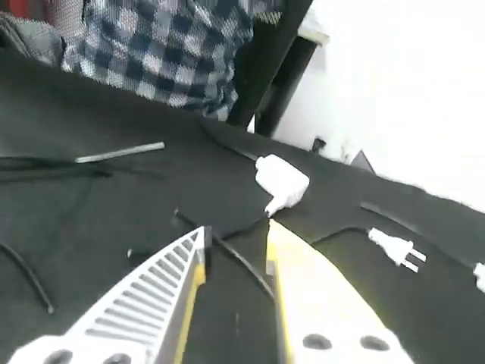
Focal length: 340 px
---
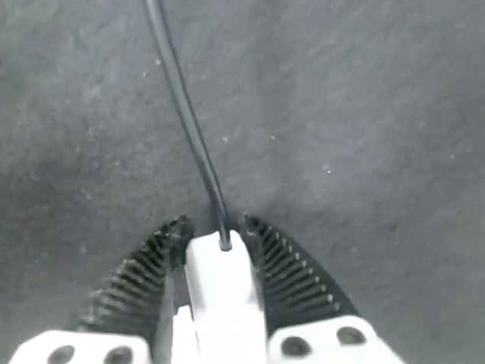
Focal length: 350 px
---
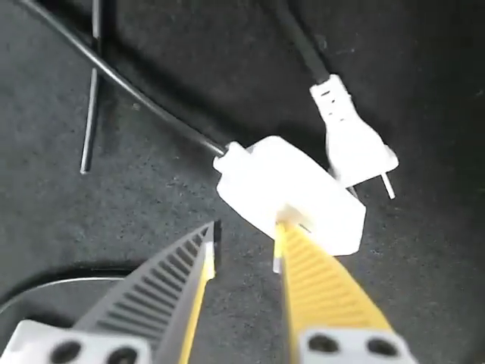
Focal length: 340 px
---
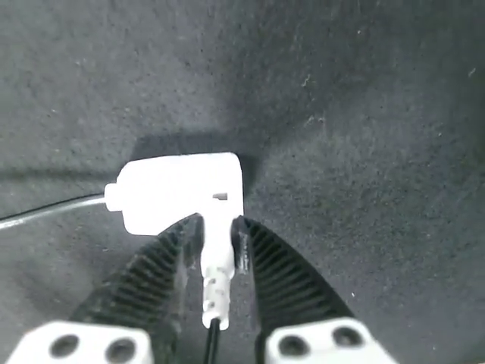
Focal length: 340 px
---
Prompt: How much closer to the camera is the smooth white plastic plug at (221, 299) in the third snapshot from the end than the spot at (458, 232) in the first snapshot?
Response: 11.1 inches

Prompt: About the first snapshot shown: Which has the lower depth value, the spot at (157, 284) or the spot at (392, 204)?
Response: the spot at (157, 284)

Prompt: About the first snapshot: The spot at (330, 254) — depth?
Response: about 11.6 inches

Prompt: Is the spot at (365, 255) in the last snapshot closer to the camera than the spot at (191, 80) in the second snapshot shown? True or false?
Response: false

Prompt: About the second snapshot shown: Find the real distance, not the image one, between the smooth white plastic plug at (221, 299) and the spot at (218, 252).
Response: about 0.6 inches

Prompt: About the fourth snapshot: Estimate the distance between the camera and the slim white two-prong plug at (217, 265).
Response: about 4.9 inches

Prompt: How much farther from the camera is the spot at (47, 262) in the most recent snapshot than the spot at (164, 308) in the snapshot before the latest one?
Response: 4.6 inches

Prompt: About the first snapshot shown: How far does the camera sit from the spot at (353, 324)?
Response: about 3.2 inches

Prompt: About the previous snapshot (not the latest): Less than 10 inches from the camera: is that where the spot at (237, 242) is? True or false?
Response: true

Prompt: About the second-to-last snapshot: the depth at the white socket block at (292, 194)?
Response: about 5.1 inches

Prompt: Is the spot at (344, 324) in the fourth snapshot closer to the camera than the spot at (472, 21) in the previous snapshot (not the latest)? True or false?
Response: true

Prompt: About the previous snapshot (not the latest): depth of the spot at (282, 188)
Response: about 5.1 inches

